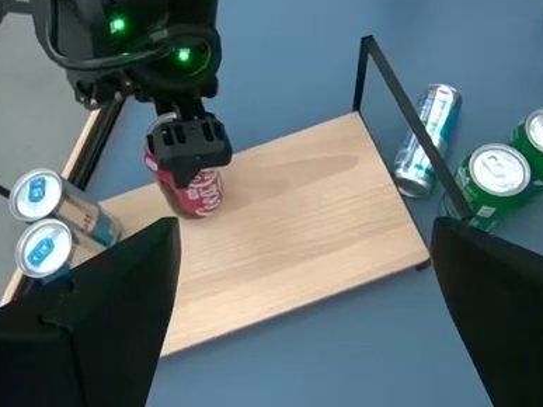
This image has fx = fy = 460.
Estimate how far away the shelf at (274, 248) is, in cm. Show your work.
Actual span ≈ 19.7 cm
Edge pixels: (240, 151), (296, 307)
Span in the image = √((296 − 240)² + (307 − 151)²) = 166 px
Distance = focal length × actual span ÷ span in the image = 460 × 19.7 ÷ 166 = 54.6 cm
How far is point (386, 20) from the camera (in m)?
0.684
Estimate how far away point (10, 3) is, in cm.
194.4
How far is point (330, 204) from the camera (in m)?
0.521
